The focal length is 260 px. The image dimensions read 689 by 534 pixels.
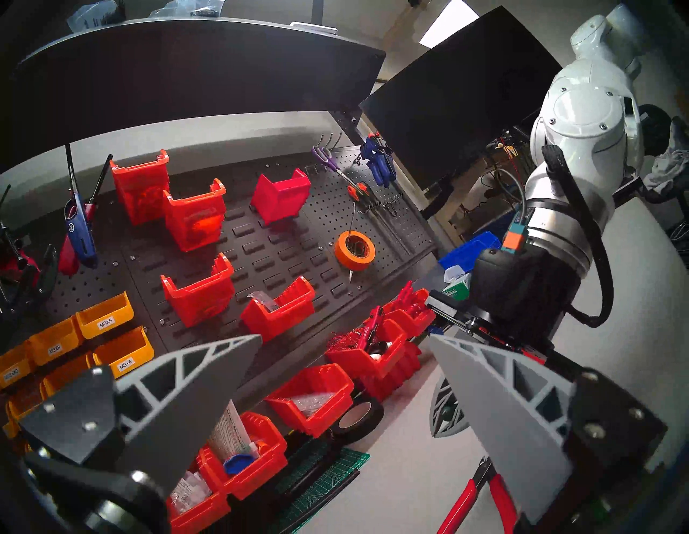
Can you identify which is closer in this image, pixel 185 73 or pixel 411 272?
pixel 185 73

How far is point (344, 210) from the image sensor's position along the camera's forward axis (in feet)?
2.763

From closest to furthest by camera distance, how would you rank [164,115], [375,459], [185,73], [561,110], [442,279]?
[561,110], [375,459], [185,73], [164,115], [442,279]

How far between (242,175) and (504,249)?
0.708 metres

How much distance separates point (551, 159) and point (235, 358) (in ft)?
0.656

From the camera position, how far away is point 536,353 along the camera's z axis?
171 millimetres

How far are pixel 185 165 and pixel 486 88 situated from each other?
0.946 m

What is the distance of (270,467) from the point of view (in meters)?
0.317

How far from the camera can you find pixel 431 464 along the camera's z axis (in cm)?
29.6

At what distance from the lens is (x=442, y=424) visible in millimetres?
201

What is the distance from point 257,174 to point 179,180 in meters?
0.210

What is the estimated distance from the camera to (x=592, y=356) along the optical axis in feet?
0.889

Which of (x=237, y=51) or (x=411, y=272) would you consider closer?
(x=237, y=51)

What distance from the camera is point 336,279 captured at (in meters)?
0.717

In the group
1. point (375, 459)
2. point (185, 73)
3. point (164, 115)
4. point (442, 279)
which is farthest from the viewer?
point (442, 279)

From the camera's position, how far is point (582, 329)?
1.087ft

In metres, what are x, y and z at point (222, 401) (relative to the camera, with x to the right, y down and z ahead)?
(-0.042, 0.046, 0.084)

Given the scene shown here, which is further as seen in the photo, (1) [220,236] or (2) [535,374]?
(1) [220,236]

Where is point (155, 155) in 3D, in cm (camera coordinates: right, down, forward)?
(-57.0, -34.2, 70.9)

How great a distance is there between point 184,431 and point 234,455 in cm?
35.1

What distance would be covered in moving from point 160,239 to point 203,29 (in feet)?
1.573

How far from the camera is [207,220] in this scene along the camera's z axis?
0.474 metres

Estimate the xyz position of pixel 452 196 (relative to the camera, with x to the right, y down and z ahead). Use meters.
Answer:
(0.503, -0.333, 1.180)
